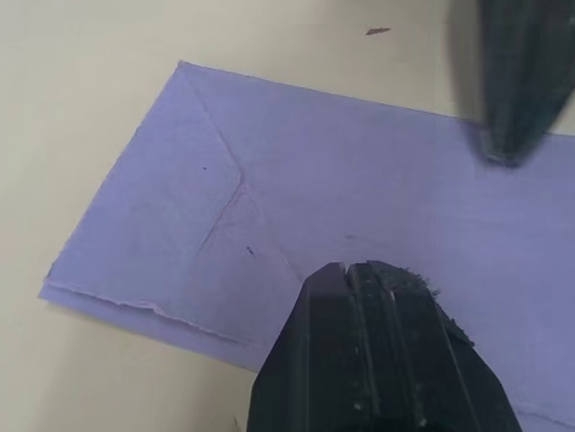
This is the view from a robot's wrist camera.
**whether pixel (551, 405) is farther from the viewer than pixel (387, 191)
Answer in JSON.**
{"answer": false}

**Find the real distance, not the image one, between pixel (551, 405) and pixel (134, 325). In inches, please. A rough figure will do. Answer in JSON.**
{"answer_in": 3}

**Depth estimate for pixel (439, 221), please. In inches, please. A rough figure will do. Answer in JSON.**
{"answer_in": 4}

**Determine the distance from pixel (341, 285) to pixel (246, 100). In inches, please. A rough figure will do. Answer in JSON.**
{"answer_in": 3}

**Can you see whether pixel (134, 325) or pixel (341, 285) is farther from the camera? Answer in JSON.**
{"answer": "pixel (134, 325)"}

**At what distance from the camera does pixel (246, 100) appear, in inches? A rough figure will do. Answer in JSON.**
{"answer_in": 5}

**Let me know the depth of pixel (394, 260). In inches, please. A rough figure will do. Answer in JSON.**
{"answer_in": 4}

